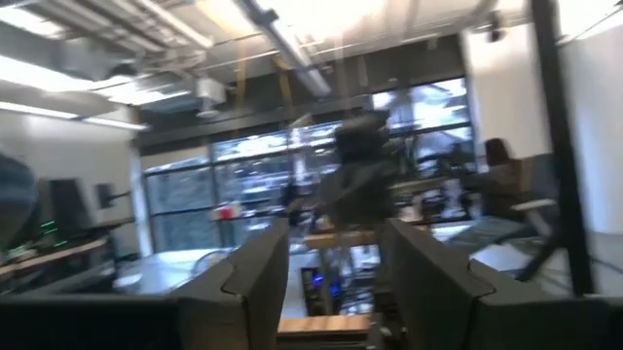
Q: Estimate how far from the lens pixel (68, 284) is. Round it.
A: about 3.0 metres
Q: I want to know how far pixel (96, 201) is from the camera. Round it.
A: about 3.9 metres
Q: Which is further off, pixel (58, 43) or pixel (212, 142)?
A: pixel (212, 142)
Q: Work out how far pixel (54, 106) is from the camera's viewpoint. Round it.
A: about 3.8 metres
